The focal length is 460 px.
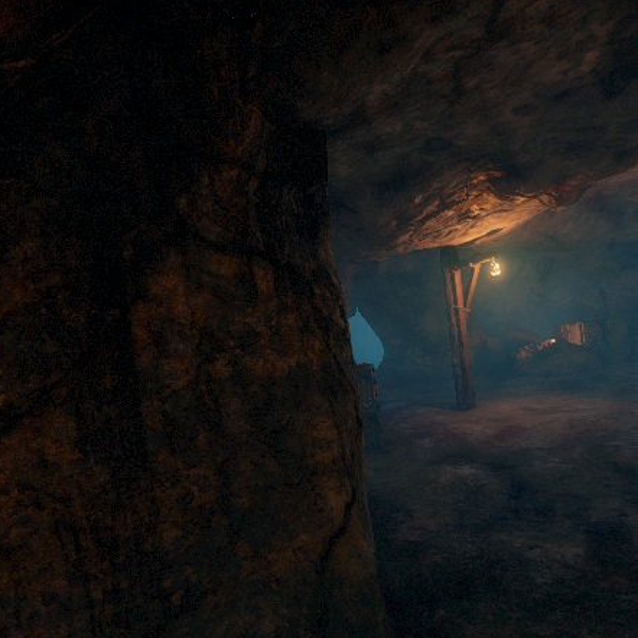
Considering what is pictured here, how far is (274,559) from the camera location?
3.39 metres

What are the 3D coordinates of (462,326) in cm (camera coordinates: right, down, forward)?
(403, 27, 1319)

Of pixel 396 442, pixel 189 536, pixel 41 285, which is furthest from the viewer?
pixel 396 442

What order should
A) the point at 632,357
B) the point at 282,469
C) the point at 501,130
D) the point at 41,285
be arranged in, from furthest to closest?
the point at 632,357 > the point at 501,130 > the point at 282,469 > the point at 41,285

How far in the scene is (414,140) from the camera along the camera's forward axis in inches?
271

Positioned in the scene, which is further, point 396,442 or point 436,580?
point 396,442

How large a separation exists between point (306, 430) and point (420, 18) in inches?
119

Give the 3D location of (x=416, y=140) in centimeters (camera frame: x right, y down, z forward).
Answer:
(139, -253, 691)

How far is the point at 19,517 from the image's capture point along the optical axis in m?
2.63

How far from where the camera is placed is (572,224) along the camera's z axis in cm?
1434

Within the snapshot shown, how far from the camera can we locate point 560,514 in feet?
18.7

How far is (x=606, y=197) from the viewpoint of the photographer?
1325 cm

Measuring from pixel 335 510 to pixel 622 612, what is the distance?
246 cm

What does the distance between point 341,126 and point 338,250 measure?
730 cm

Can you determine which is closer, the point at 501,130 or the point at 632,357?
the point at 501,130

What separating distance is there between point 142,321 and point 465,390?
1158cm

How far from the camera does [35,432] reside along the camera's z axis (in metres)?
2.71

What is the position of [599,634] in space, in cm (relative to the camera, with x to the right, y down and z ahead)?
(213, 241, 341)

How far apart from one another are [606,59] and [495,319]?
60.4 feet

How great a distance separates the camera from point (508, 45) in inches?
196

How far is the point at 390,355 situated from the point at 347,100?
18522mm

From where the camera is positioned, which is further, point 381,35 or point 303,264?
point 303,264

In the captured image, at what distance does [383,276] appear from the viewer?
63.0ft
